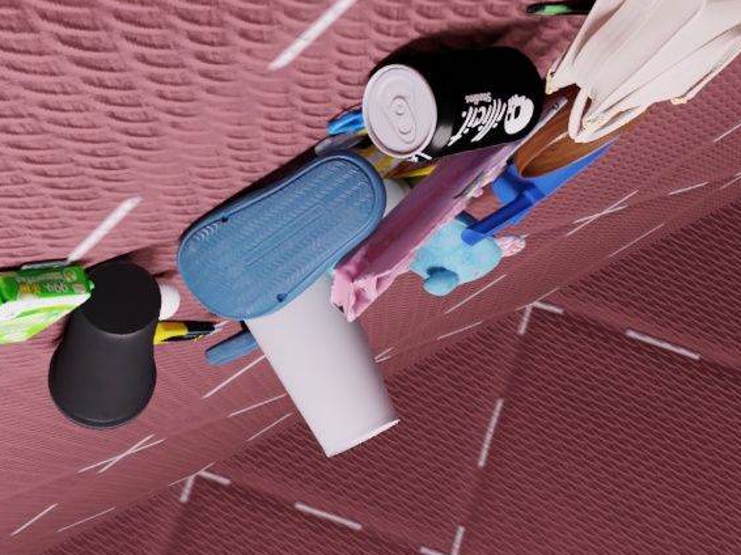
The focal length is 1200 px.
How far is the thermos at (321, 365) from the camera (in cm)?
122.7
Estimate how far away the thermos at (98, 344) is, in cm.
111.2
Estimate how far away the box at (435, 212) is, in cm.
105.9
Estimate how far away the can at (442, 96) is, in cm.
94.4
